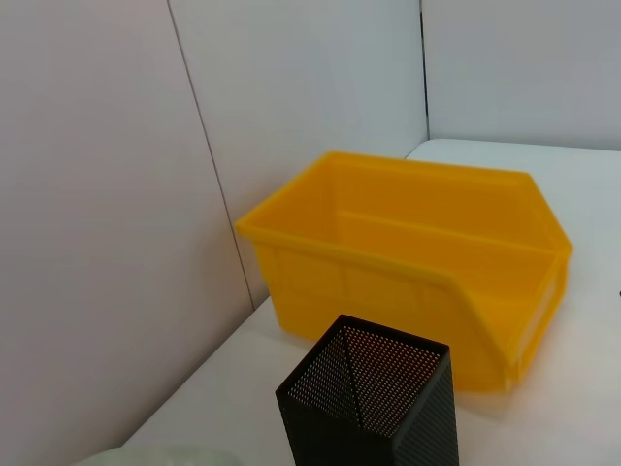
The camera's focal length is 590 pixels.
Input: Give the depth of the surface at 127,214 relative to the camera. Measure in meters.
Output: 0.432 m
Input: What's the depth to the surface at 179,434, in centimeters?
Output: 45.0 cm
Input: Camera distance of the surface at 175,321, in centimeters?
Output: 49.1 cm
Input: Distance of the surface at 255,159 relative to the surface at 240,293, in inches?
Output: 5.0 in
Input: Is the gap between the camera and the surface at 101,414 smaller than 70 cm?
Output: yep
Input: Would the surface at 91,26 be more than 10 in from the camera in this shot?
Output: yep
